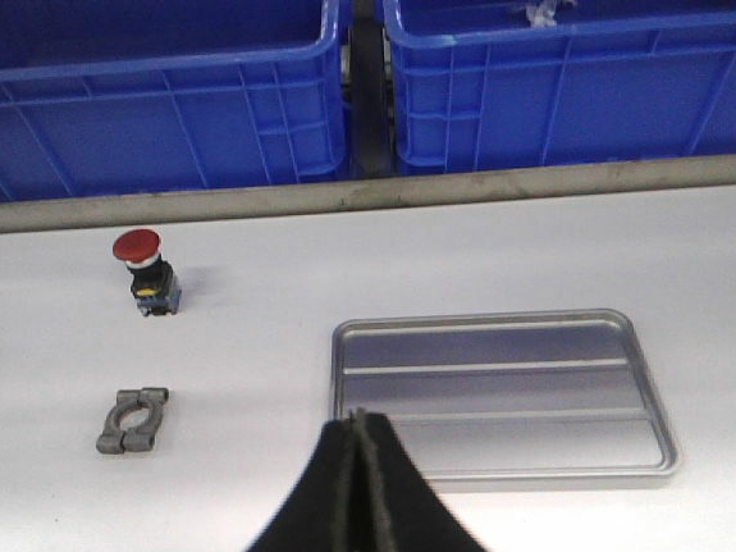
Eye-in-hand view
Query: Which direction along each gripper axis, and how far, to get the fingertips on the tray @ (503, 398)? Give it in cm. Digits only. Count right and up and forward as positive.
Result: +11.1, -16.5, +31.1
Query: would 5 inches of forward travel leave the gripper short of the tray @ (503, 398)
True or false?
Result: True
